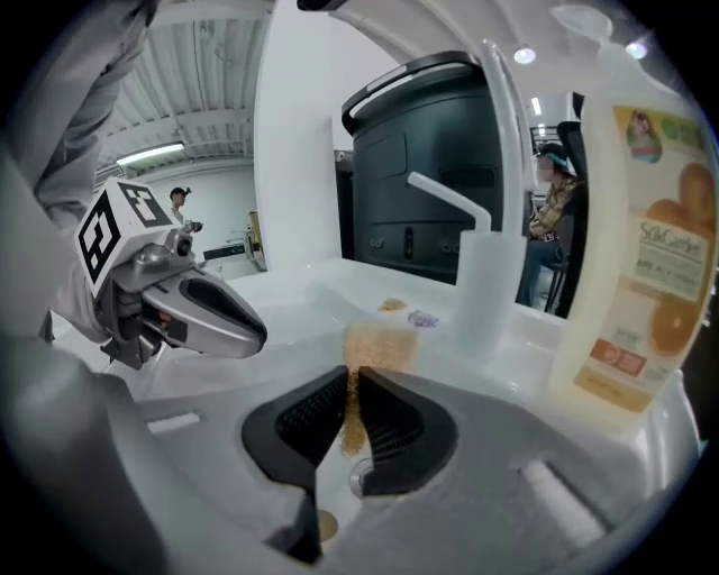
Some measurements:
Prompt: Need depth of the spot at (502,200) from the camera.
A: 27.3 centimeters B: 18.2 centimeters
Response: A

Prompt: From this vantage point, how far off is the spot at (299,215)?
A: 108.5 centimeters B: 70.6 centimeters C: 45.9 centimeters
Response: C

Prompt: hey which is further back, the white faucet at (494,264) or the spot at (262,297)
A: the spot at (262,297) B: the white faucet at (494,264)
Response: A

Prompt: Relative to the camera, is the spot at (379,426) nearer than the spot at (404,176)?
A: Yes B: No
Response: A

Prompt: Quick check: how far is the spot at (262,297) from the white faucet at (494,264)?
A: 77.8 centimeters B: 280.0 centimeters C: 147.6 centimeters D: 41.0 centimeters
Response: D

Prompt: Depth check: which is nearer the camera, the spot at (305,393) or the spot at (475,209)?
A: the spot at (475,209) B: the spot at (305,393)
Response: B

